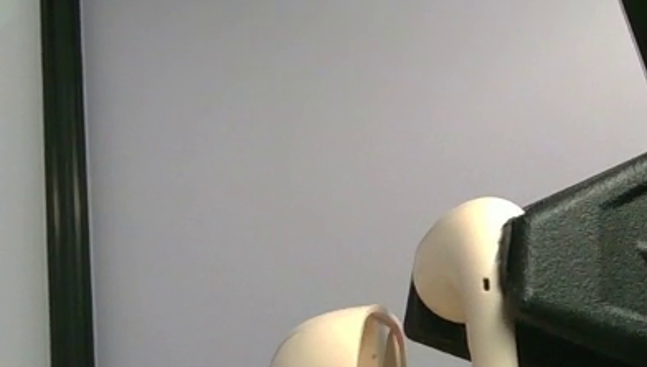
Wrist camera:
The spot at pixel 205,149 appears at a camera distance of seventy-nine centimetres.
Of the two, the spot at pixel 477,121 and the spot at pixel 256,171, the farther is the spot at pixel 256,171.
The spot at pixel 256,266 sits seventy-four centimetres from the camera.
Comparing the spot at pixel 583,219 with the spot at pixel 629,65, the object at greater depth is the spot at pixel 629,65.
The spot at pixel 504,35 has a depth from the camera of sixty-five centimetres.
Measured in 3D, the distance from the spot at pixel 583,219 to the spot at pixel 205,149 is seventy-two centimetres.
